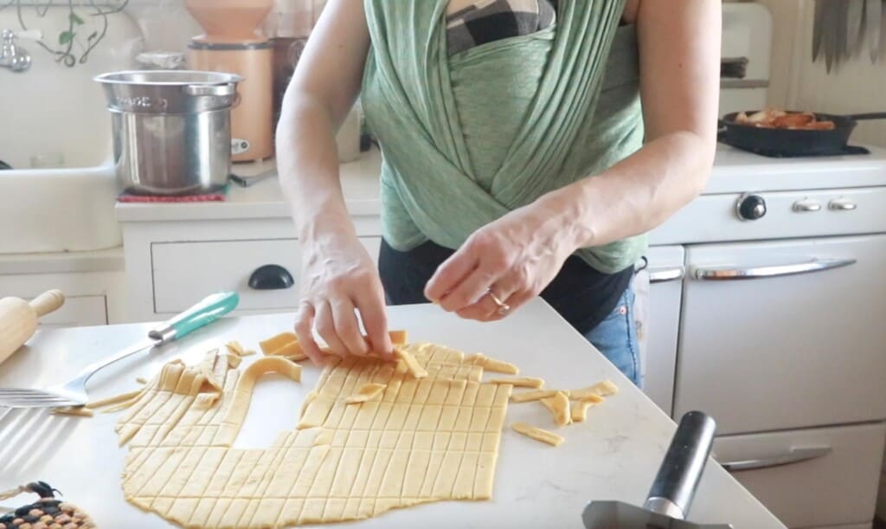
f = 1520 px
In this image, is the stainless steel pot at (171,128) narrower than 0.1 m?
no

how far away is the cooked food in skillet at (784,119) from the camera in this shot
Give it in m. Leave out the unit.
3.03

What's your best estimate of how long the drawer pull handle at (773,269) is (m)? Leave out the unit.
0.30

The sheet of dough at (322,448) is how far from the camera (m)? Leave out the unit.
1.75

